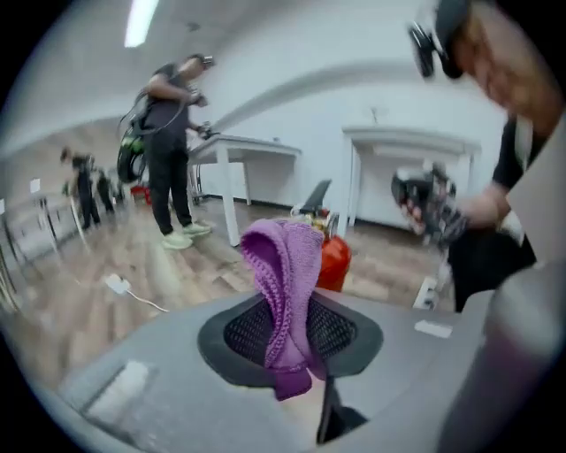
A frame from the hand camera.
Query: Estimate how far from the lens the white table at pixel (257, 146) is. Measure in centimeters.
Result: ~85.3cm
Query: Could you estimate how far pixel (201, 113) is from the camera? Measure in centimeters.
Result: ~190.4cm
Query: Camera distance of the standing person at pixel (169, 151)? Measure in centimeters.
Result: ~67.3cm
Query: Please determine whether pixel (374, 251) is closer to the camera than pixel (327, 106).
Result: Yes
